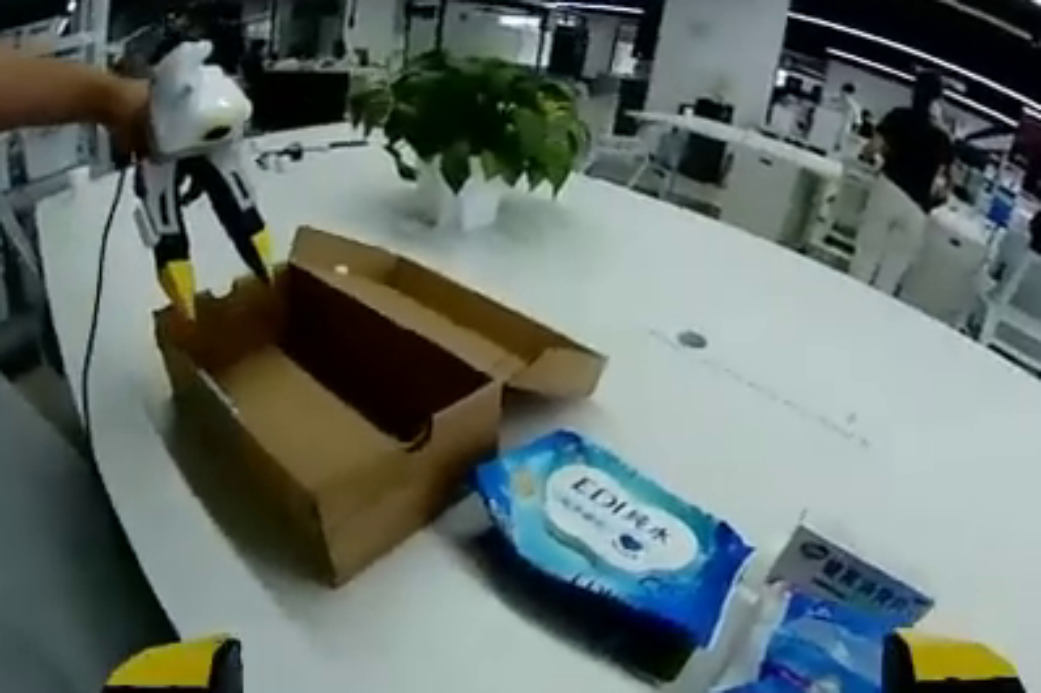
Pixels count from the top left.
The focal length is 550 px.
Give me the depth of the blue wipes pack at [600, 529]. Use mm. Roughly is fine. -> approximately 337 millimetres
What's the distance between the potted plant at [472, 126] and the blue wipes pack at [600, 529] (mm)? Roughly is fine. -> approximately 634 millimetres
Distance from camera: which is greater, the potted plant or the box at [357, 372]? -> the potted plant
